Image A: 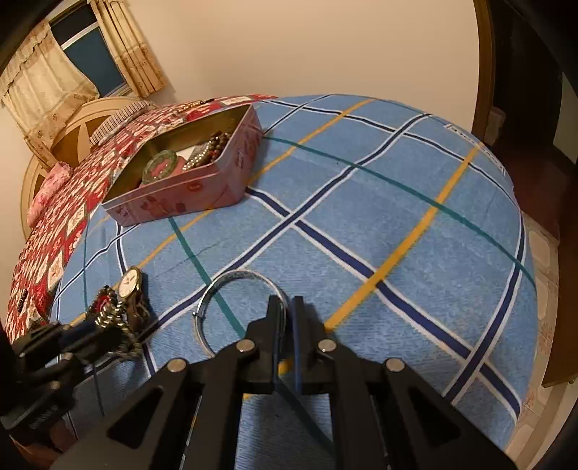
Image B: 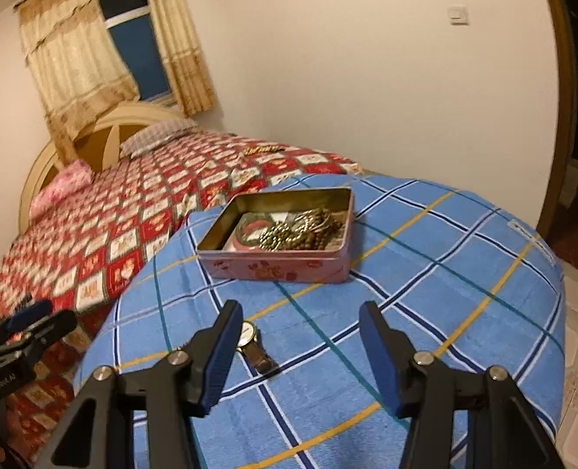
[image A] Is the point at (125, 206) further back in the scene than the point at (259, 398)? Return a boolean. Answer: true
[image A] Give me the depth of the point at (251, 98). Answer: Roughly 50.6 cm.
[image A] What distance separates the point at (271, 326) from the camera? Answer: The point at (271, 326) sits about 9.0 cm away.
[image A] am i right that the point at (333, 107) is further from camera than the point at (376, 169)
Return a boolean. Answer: true
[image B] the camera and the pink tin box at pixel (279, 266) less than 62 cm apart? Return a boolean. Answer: true
